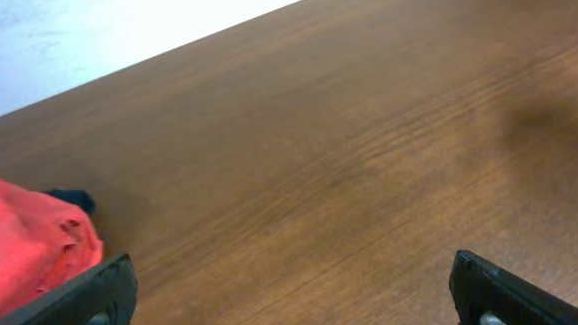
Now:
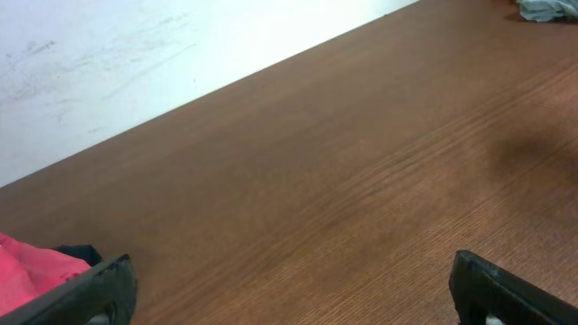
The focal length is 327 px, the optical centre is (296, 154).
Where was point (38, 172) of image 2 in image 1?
[23, 109]
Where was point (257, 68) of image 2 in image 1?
[260, 12]
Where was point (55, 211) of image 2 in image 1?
[43, 152]
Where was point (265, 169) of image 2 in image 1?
[267, 122]
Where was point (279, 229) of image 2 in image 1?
[281, 185]
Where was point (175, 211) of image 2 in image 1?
[172, 160]
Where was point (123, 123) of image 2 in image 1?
[114, 62]
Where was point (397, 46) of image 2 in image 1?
out of view
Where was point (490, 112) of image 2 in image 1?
[505, 78]
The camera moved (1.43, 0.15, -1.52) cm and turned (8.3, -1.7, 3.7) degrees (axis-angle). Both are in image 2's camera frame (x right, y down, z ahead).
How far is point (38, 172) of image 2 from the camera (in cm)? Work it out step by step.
Same point in image 1: (23, 109)
Lens distortion: small
Corrected for the turn = (23, 109) rotated by (-8.3, 1.7, -3.7) degrees = (40, 174)
Shift in x = 40 − 38 = 2 px, too small to triangulate
Depth by eye ≈ 53.5 cm
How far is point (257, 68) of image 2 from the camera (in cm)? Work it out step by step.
Same point in image 1: (260, 12)
Lens distortion: small
Corrected for the turn = (260, 12) rotated by (-8.3, 1.7, -3.7) degrees = (264, 68)
Shift in x = 264 − 257 = 7 px, too small to triangulate
Depth by eye ≈ 65.4 cm
